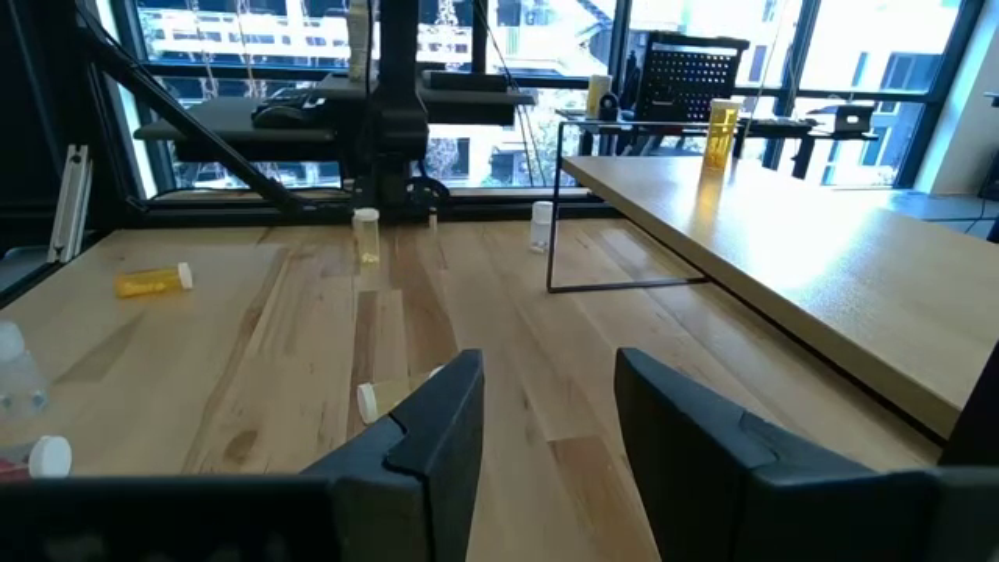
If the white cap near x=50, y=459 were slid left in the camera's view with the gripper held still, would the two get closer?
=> no
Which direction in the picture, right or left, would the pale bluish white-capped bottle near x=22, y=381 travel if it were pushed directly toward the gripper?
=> right
